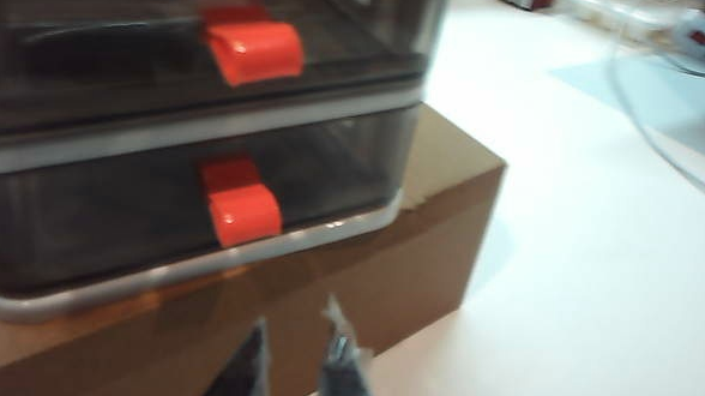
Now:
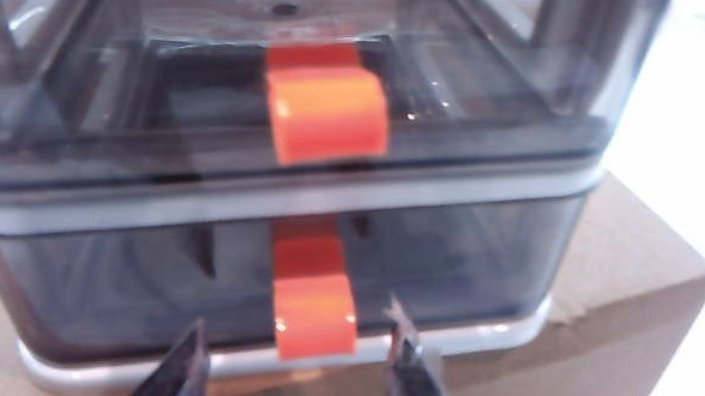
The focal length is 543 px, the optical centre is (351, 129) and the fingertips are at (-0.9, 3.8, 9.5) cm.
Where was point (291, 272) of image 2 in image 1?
[221, 186]
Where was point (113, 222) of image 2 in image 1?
[87, 154]
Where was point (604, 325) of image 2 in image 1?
[439, 208]
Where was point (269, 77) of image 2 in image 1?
[208, 29]
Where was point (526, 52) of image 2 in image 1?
[369, 12]
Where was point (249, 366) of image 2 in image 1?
[190, 270]
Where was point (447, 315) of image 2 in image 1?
[333, 210]
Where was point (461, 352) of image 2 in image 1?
[346, 237]
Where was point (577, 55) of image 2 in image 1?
[400, 13]
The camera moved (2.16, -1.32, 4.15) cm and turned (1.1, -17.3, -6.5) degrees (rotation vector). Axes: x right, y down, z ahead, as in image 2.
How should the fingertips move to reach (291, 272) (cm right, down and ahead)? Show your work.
Match in image 1: (221, 186)
Lens distortion: small
Without the rotation = (221, 186) rotated by (-1.1, 17.3, 6.5) degrees = (381, 189)
Shift in x = 381 - 291 = 90 px
Pixels from centre = 381 - 351 = 30 px
Depth = (focal length · move right - pixels from centre · move ahead) / shift = (543 · 2.16 - 30 · 4.15) / 90 = (1172.88 - 124.5) / 90 = 1048.38 / 90 = 11.6 cm
Right of the camera = (x - centre x) · depth / focal length = (291 - 351) · 11.6 / 543 = -1.3 cm
Down from the camera = (y - centre y) · depth / focal length = (272 - 129) · 11.6 / 543 = 3.1 cm
From the fingertips = (right, down, depth) - fingertips = (-1.3, 3.1, 11.6) - (-0.9, 3.8, 9.5) = (-0.4, -0.7, 2.1) cm
Is that point where the fingertips would close? no
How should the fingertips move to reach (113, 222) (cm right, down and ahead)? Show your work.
Match in image 1: (87, 154)
Lens distortion: small
Without the rotation = (87, 154) rotated by (-1.1, 17.3, 6.5) degrees = (267, 143)
Shift in x = 267 - 113 = 154 px
Pixels from centre = 267 - 351 = -84 px
Depth = (focal length · move right - pixels from centre · move ahead) / shift = (543 · 2.16 - (-84) · 4.15) / 154 = (1172.88 - (-348.6)) / 154 = 1521.48 / 154 = 9.9 cm
Right of the camera = (x - centre x) · depth / focal length = (113 - 351) · 9.9 / 543 = -4.3 cm
Down from the camera = (y - centre y) · depth / focal length = (222 - 129) · 9.9 / 543 = 1.7 cm
From the fingertips = (right, down, depth) - fingertips = (-4.3, 1.7, 9.9) - (-0.9, 3.8, 9.5) = (-3.4, -2.1, 0.4) cm
Is that point where the fingertips would close? maybe
